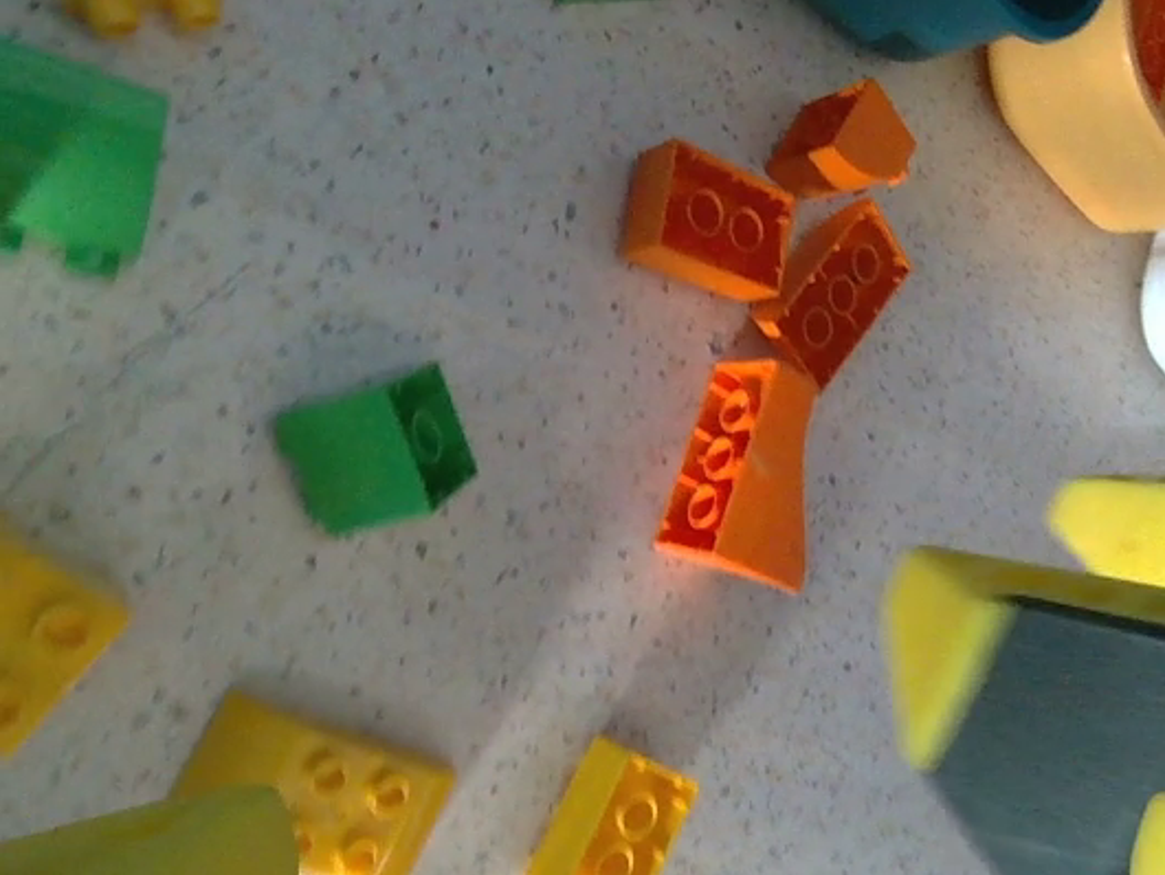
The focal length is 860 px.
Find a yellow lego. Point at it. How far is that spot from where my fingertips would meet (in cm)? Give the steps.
Where the fingertips would meet: pixel (710, 832), depth ≈ 9.3 cm
Yellow lego: pixel (623, 810), depth ≈ 25.1 cm
Ahead = object depth − fingertip depth = 25.1 − 9.3 = 15.8 cm
Right of the fingertips ≈ -2.3 cm
Down from the fingertips ≈ 5.2 cm
Total distance = √(ahead² + right² + down²) = √(15.8² + (-2.3)² + 5.2²) = 16.8 cm
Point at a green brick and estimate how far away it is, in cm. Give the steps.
Location: (379, 453)
Edges: (298, 481), (459, 429)
Size in the image = √((459 − 298)² + (481 − 429)²) = 169 px
True size ≈ 4.0 cm
Depth = focal length × true size ÷ size in the image = 860 × 4.0 ÷ 169 = 20.4 cm
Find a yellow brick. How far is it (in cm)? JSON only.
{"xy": [56, 623], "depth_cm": 15.0}
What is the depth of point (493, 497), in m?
0.241
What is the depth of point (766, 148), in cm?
28.7
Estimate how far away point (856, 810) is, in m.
0.347
